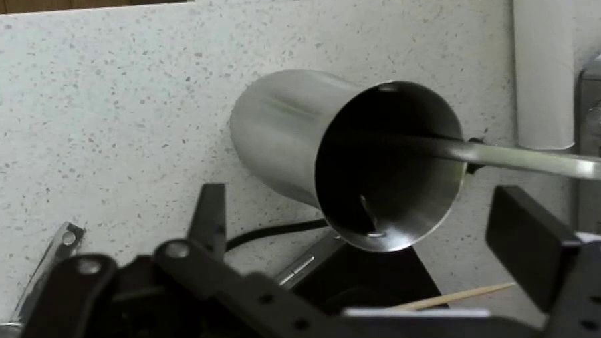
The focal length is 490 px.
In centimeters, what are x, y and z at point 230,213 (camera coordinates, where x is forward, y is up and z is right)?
(37.5, -3.4, -5.4)

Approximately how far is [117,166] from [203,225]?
0.231m

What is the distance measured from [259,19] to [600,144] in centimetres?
33.4

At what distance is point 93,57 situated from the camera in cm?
31.4

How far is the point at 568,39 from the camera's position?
0.426 m

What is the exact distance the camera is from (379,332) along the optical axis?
0.092 m

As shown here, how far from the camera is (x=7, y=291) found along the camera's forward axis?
12.74 inches

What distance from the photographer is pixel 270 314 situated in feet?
0.286

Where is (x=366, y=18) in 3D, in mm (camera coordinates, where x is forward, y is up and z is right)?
(383, 118, 51)

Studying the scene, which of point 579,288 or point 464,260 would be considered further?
point 464,260

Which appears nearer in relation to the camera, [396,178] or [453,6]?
[396,178]

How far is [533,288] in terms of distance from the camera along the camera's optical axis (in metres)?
0.140

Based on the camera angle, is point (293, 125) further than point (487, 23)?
No

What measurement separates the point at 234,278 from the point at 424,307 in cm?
35.9

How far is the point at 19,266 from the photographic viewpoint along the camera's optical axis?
1.062ft

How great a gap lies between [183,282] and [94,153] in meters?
0.254

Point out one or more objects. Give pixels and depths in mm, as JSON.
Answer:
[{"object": "bent metal utensil", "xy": [561, 163], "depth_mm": 216}]

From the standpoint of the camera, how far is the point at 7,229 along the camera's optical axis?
31.6 cm
